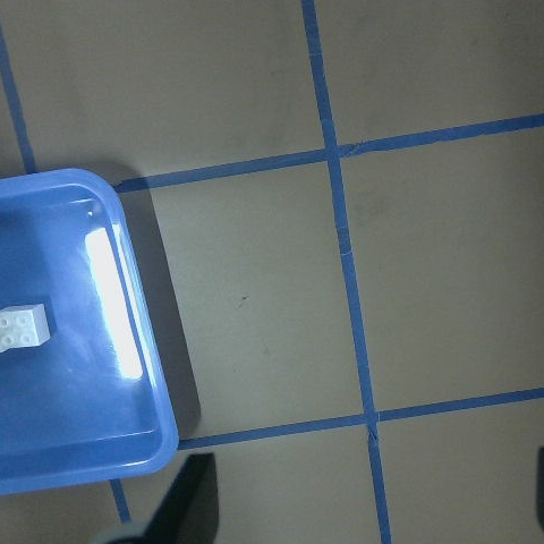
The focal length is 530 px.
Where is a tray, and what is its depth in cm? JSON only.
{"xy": [156, 419], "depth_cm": 48.2}
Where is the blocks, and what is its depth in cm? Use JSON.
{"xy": [10, 328], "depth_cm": 43.9}
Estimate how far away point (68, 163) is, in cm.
43.2
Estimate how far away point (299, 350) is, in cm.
47.2
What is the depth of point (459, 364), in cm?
47.7
